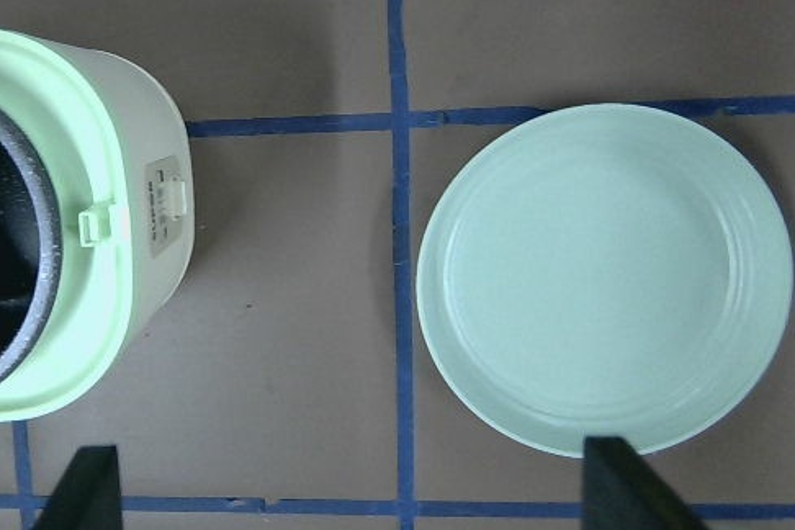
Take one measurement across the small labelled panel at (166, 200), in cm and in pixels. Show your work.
True span ≈ 4.1 cm
Edges: (164, 159), (169, 244)
Span in pixels = √((169 - 164)² + (244 - 159)²) = 85 px
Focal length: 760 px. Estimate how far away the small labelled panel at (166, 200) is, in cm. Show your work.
Distance from the camera = focal length × true span / span in pixels = 760 × 4.1 / 85 = 36.7 cm
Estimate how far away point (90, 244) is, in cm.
29.1
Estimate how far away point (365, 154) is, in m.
0.445
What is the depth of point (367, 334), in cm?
45.9
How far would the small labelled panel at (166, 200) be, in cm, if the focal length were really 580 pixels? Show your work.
Distance from the camera = focal length × true span / span in pixels = 580 × 4.1 / 85 = 28.0 cm
